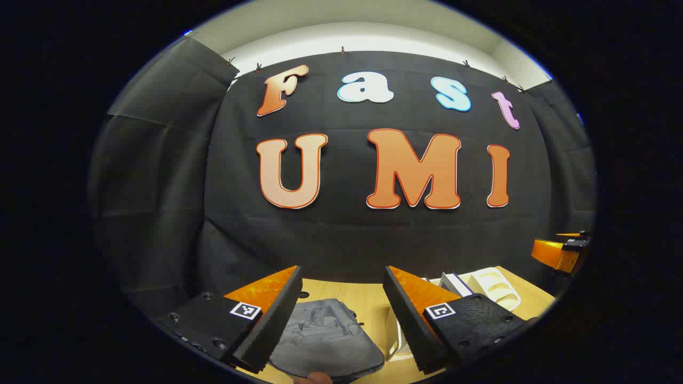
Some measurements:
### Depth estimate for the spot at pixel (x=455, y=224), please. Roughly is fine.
58 centimeters

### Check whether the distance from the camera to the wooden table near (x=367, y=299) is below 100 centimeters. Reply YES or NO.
YES

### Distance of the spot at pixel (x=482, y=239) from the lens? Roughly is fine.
56 centimeters

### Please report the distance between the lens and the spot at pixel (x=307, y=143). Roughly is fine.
61 centimeters

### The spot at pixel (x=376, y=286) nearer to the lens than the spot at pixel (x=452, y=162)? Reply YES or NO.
NO

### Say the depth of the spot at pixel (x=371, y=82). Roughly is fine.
57 centimeters

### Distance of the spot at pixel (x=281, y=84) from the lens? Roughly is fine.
63 centimeters

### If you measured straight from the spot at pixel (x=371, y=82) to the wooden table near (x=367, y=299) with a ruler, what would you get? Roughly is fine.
101 centimeters

